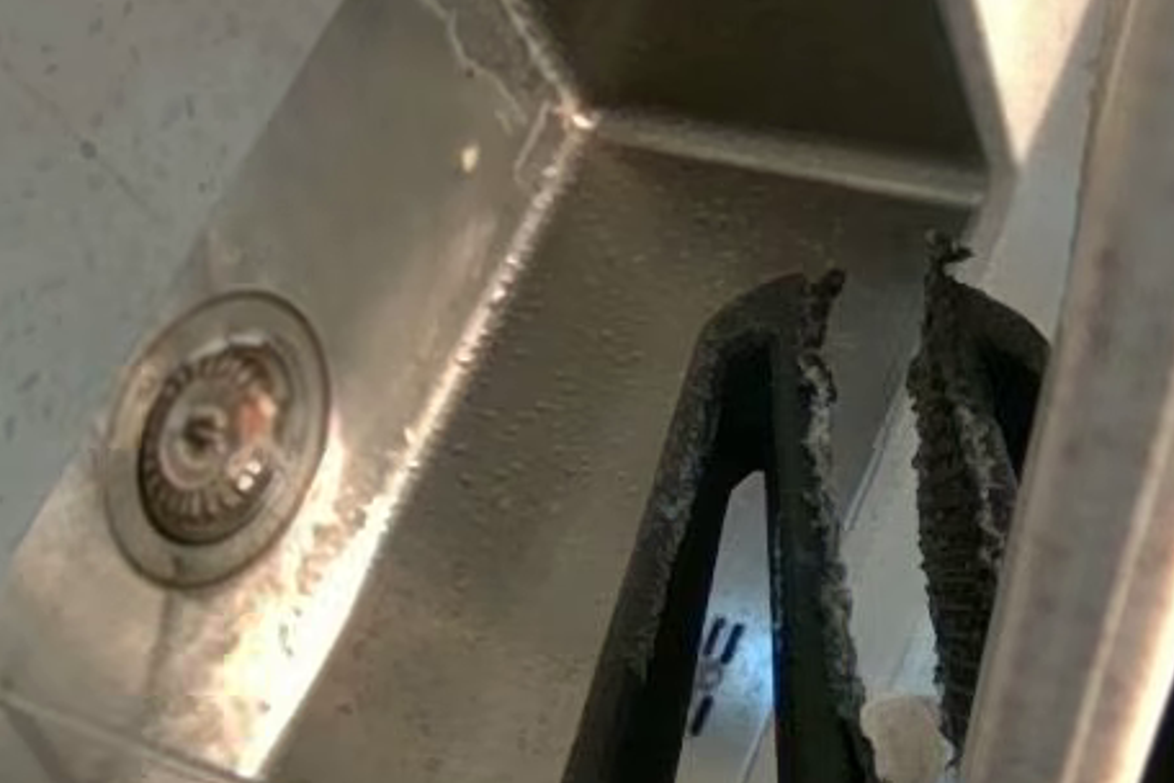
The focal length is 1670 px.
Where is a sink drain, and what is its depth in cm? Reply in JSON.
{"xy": [220, 408], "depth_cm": 63.7}
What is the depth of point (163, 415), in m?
0.613
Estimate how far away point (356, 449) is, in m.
0.715
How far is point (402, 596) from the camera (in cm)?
72.1
